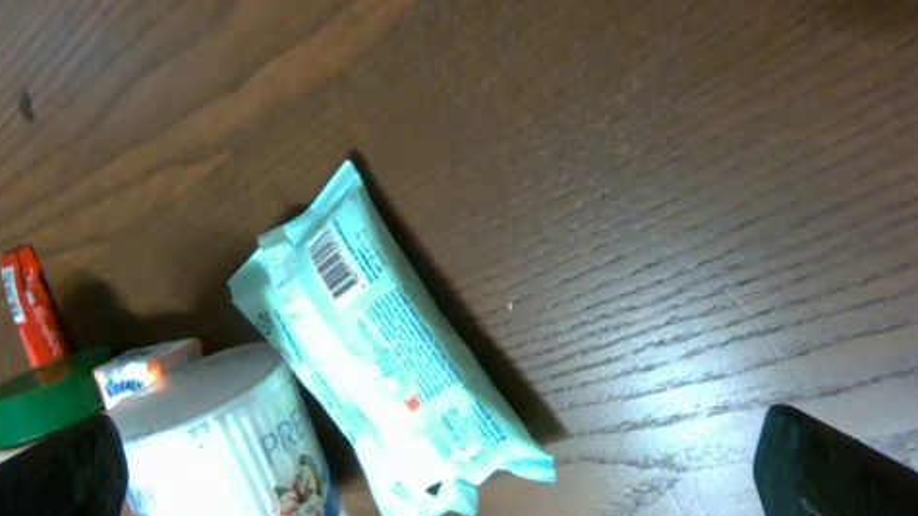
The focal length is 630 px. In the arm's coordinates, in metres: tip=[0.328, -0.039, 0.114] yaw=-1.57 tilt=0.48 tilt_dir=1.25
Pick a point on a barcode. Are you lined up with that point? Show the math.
Barcode: pixel (333, 267)
Where the gripper would land: (601, 248)
Error right in the image: about -0.094 m
Error up in the image: about -0.016 m
Image right, in the arm's axes = (cos(yaw), sin(yaw)) = (cos(-1.57), sin(-1.57)) = (0.001, -1.000)
Image up, in the arm's axes = (-sin(yaw), cos(yaw)) = (1.000, 0.001)
Move = error right * image right + error up * image up = -0.094 * (0.001, -1.000) + (-0.016) * (1.000, 0.001) = (-0.016, 0.094) m
Goal = tip + move = (0.328, -0.039) + (-0.016, 0.094) = (0.312, 0.055) m
Distance to move = sqrt((-0.016)^2 + 0.094^2) = 0.095 m
Lined up (within 0.02 m)? 0.095 >= 0.02, so no
